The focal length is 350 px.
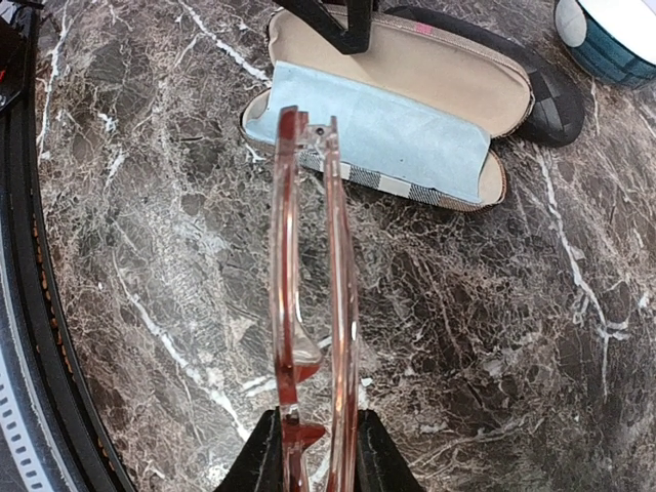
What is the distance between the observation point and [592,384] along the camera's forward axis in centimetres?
17.0

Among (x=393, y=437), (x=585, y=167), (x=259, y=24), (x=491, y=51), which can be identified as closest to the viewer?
(x=491, y=51)

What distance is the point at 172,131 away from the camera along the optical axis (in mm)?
231

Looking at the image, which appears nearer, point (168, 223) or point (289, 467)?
point (289, 467)

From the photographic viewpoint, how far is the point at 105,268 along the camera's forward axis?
0.697 feet

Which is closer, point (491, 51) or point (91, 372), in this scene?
point (491, 51)

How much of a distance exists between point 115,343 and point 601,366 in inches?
12.77

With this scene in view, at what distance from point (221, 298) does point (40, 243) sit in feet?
0.562

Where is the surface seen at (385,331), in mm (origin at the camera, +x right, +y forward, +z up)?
(38, 191, -47)

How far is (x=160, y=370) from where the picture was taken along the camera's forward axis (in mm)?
195

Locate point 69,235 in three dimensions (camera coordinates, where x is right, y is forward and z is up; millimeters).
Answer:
(-189, 221, 9)

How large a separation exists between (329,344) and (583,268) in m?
0.175

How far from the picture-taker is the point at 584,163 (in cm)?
20.2

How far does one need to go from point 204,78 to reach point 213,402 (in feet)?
0.749

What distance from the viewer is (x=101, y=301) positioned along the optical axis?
208 mm

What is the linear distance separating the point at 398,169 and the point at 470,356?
11.4cm

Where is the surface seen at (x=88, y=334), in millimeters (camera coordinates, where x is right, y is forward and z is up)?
(-159, 203, -61)

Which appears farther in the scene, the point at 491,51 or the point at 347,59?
the point at 347,59

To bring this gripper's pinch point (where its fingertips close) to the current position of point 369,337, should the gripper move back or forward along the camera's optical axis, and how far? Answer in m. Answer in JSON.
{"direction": "forward", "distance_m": 0.097}

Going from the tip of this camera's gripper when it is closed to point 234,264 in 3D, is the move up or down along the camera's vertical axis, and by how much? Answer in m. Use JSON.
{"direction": "up", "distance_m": 0.041}

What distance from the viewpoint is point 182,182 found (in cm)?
22.1

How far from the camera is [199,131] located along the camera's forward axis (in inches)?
9.00

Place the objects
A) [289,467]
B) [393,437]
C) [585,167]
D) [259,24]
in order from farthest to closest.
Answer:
[259,24] → [585,167] → [393,437] → [289,467]

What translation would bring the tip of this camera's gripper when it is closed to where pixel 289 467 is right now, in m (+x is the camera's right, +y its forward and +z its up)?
(-0.007, -0.027, 0.003)

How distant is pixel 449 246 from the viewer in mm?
198

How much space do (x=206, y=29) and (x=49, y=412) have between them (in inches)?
13.23

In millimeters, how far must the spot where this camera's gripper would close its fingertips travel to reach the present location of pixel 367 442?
25
